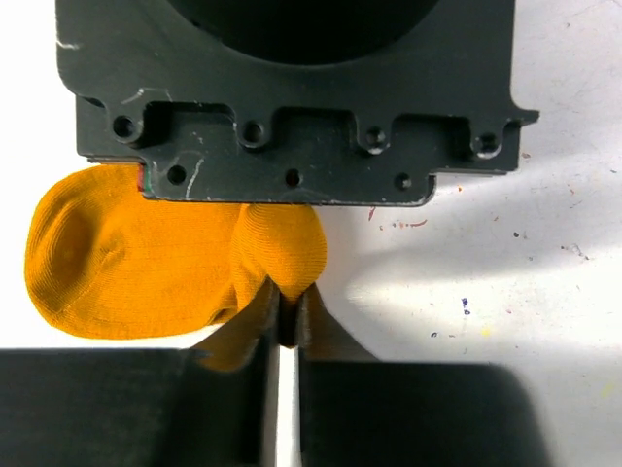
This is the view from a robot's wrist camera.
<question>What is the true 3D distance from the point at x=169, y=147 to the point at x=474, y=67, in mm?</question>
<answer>54</answer>
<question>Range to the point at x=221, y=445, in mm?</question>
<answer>60</answer>
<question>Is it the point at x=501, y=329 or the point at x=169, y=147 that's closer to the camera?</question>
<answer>point at x=169, y=147</answer>
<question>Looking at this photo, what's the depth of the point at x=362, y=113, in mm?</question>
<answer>63</answer>
